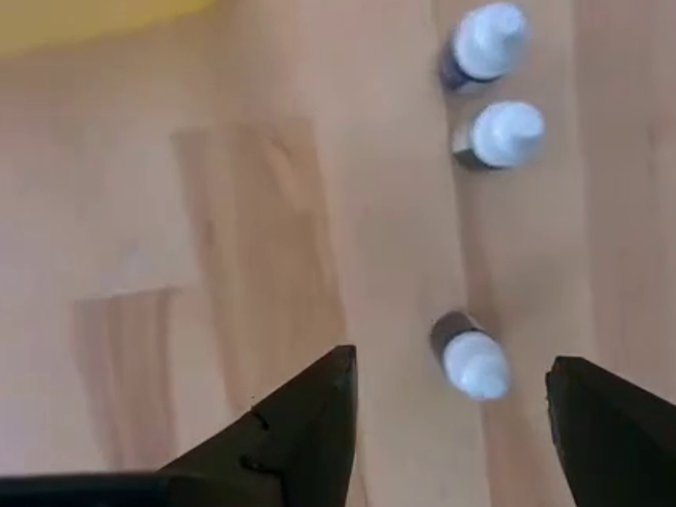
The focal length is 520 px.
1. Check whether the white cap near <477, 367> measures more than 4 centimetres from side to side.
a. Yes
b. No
b.
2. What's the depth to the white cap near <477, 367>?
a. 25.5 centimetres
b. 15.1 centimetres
b.
